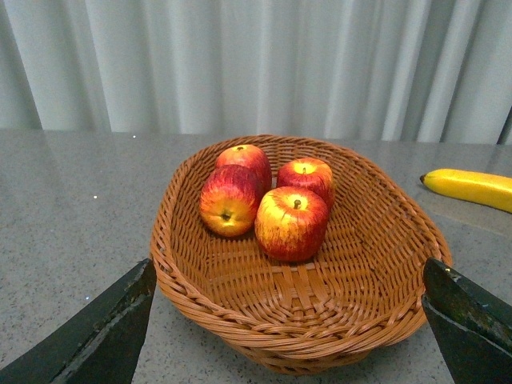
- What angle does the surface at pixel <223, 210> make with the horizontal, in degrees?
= 86
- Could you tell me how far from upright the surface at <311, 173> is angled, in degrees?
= 81
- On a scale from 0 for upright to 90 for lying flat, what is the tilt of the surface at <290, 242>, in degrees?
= 2
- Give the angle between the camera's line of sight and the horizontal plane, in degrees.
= 28
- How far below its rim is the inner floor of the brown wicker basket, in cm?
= 5.7
